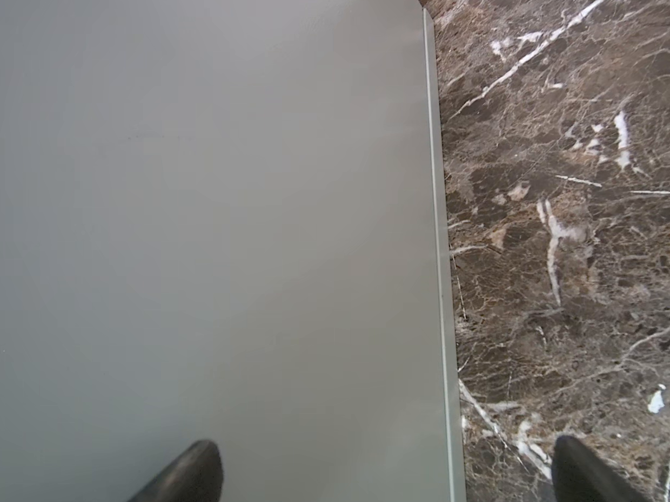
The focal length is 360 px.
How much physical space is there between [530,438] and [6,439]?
0.775ft

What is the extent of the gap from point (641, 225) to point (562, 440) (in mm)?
185

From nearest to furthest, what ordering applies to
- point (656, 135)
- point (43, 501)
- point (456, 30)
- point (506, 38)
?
point (43, 501) < point (656, 135) < point (506, 38) < point (456, 30)

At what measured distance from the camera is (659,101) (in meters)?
0.208

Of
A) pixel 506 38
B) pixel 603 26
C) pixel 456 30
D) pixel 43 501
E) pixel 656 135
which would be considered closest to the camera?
pixel 43 501

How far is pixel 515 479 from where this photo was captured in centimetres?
20.9

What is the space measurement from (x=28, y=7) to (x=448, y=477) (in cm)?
26.5

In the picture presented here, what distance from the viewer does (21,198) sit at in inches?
3.86

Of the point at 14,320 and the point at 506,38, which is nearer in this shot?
the point at 14,320

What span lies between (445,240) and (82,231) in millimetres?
235

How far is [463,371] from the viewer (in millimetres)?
249

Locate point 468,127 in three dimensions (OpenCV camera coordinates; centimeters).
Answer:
(11.6, -10.0, 30.2)

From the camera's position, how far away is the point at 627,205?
206 millimetres

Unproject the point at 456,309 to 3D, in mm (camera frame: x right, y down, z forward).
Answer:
(93, 42, 265)

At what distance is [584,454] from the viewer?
0.246 feet

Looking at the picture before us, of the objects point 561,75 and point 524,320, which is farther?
point 561,75

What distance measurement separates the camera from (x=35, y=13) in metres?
0.105

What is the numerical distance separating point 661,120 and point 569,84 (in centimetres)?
6.8

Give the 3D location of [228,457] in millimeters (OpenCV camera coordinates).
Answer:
(-34, 63, 125)

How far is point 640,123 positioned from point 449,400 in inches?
8.40

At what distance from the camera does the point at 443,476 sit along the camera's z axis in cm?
21.3

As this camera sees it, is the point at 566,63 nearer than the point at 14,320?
No

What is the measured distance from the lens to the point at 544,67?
0.268 meters
